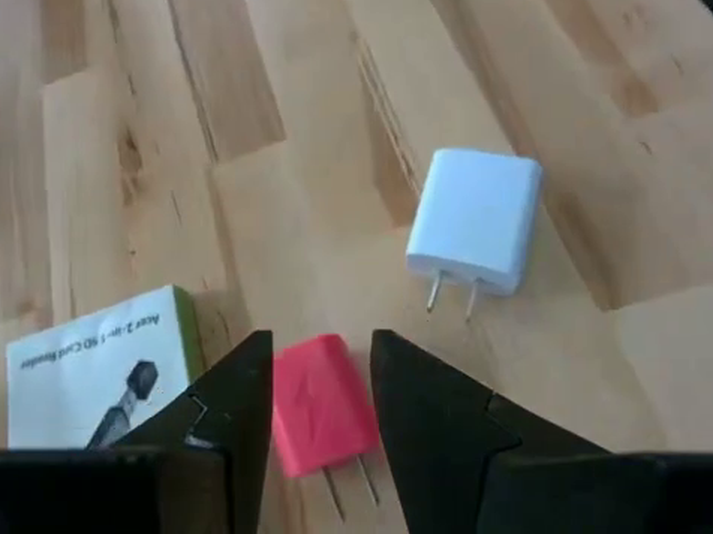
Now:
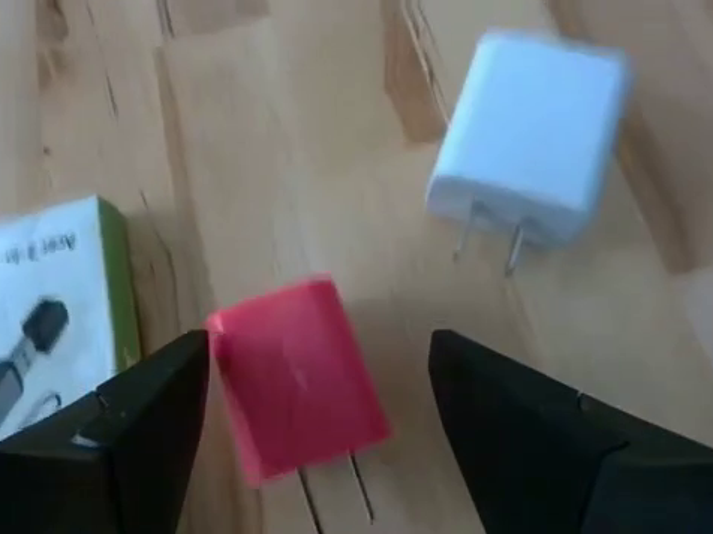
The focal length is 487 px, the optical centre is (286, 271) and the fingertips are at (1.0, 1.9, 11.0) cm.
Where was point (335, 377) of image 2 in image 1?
[342, 404]
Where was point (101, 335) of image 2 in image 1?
[181, 383]
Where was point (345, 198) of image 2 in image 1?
[349, 270]
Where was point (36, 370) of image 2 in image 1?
[138, 412]
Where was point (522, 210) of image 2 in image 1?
[473, 273]
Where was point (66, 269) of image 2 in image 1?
[154, 338]
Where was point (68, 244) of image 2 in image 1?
[153, 320]
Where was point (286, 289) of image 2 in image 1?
[305, 343]
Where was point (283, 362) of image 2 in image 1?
[307, 393]
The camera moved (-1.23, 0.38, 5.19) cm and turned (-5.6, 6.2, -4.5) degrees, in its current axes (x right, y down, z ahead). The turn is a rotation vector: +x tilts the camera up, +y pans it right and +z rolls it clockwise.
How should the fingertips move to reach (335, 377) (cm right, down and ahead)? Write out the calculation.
In image 1: (342, 404)
Lens distortion: small
Corrected for the turn = (342, 404) rotated by (5.6, -6.2, 4.5) degrees = (280, 355)
Parallax in x = 280 - 335 = -55 px
Pixels from centre = 280 - 286 = -6 px
Depth = (focal length · move right - pixels from centre · move ahead) / parallax = (487 · (-1.23) - (-6) · 5.19) / (-55) = (-599.01 - (-31.14)) / (-55) = -567.87 / (-55) = 10.3 cm
Right of the camera = (x - centre x) · depth / focal length = (335 - 286) · 10.3 / 487 = 1.0 cm
Down from the camera = (y - centre y) · depth / focal length = (377 - 271) · 10.3 / 487 = 2.2 cm
From the fingertips = (right, down, depth) - fingertips = (1.0, 2.2, 10.3) - (1.0, 1.9, 11.0) = (0.0, 0.3, -0.7) cm
Is that point where the fingertips would close? yes
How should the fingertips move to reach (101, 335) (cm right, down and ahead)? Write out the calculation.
In image 1: (181, 383)
Lens distortion: small
Corrected for the turn = (181, 383) rotated by (5.6, -6.2, 4.5) degrees = (120, 326)
Parallax in x = 120 - 101 = 19 px
Pixels from centre = 120 - 286 = -166 px
Depth = (focal length · move right - pixels from centre · move ahead) / parallax = (487 · (-1.23) - (-166) · 5.19) / 19 = (-599.01 - (-861.54)) / 19 = 262.53 / 19 = 13.8 cm
Right of the camera = (x - centre x) · depth / focal length = (101 - 286) · 13.8 / 487 = -5.2 cm
Down from the camera = (y - centre y) · depth / focal length = (335 - 271) · 13.8 / 487 = 1.8 cm
From the fingertips = (right, down, depth) - fingertips = (-5.2, 1.8, 13.8) - (1.0, 1.9, 11.0) = (-6.2, -0.1, 2.8) cm
Is that point where the fingertips would close? no
